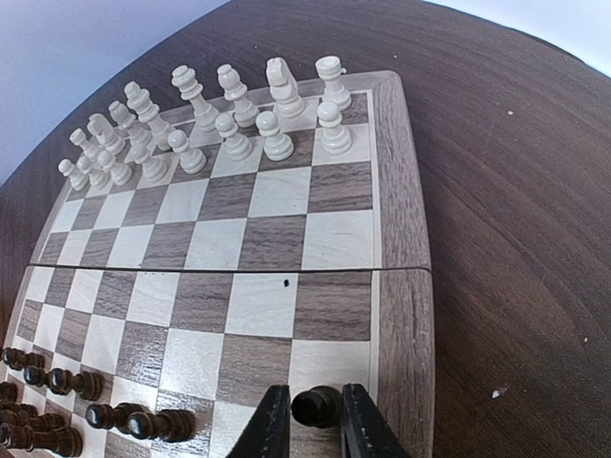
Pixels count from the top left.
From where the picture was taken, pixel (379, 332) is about 12 centimeters away.
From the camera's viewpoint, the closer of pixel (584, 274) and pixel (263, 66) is pixel (584, 274).
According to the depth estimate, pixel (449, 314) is 14 centimeters from the camera.
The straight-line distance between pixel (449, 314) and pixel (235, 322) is 10 centimeters.
